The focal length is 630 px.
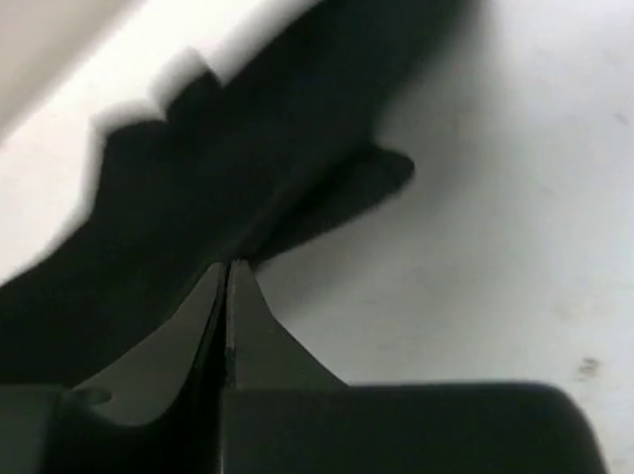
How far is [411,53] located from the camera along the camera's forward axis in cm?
34.4

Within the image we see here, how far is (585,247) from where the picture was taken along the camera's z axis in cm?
27.5

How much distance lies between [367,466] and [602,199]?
269 millimetres

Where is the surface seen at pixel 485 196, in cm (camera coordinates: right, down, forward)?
(7.9, -2.0, 30.8)

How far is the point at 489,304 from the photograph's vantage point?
11.73 inches

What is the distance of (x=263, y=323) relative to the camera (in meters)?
0.105

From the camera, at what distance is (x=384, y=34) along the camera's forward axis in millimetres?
350

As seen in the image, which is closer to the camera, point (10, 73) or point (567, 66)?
point (567, 66)

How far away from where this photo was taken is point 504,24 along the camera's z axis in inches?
12.38

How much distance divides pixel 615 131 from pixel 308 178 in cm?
14.7

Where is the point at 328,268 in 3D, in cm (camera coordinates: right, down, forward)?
(0.6, 1.7, 36.3)

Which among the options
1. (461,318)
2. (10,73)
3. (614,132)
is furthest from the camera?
(10,73)

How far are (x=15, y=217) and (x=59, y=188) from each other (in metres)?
0.101

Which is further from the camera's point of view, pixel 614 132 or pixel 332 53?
pixel 332 53

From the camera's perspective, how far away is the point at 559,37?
0.967 ft

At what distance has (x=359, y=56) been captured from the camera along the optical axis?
0.352m

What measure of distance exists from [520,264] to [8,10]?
59.6 centimetres

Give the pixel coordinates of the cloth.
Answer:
(249, 158)
